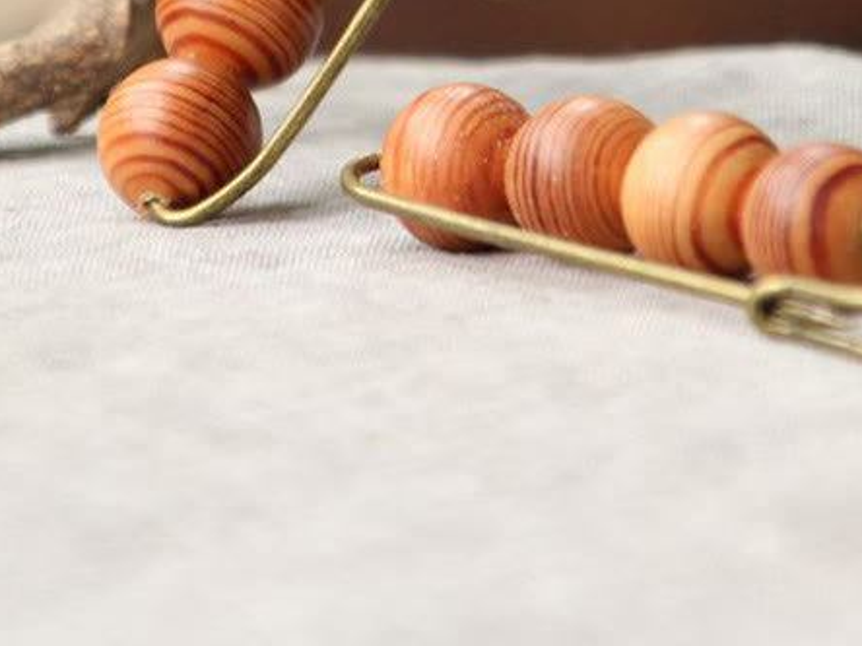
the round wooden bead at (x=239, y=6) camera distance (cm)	27
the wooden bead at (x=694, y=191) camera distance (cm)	25
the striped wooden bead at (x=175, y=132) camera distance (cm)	27
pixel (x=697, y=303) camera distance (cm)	25
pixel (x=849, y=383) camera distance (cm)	23
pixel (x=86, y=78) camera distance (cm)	30
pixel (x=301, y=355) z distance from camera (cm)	24
